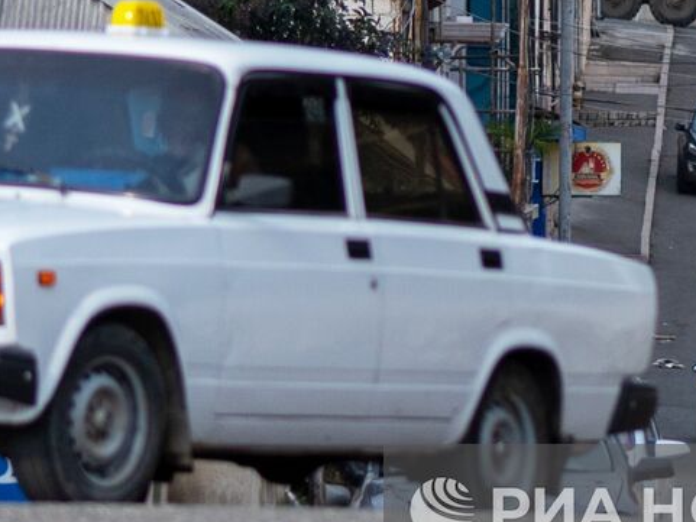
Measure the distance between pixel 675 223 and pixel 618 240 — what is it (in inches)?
95.4

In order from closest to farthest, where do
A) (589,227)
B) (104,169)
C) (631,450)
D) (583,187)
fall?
(104,169) < (631,450) < (583,187) < (589,227)

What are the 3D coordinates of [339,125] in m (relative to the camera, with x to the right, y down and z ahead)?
(-0.03, -0.44, 9.08)

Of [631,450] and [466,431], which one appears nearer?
[466,431]

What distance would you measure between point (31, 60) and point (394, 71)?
53.2 inches

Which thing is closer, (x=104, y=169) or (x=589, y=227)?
(x=104, y=169)

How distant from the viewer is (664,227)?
5331 cm

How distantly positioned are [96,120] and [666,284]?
41.4m

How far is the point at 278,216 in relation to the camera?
8.66 meters

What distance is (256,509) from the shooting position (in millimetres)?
8162

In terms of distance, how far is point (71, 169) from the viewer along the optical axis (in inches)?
333

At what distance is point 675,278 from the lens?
163 ft

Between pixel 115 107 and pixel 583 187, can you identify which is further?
pixel 583 187

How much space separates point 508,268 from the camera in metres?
9.53

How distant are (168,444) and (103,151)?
0.92 m

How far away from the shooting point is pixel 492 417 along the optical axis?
31.2ft

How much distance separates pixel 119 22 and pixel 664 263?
4204cm

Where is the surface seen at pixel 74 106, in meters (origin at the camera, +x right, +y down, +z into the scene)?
(-0.83, -0.47, 8.58)

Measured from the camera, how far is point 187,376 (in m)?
8.29

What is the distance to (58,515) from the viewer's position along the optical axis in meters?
7.41

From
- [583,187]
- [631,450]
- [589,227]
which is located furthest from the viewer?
[589,227]

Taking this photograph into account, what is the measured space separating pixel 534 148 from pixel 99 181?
36.9 meters

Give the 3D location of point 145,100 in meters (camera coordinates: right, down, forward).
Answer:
(-0.62, -0.49, 8.59)
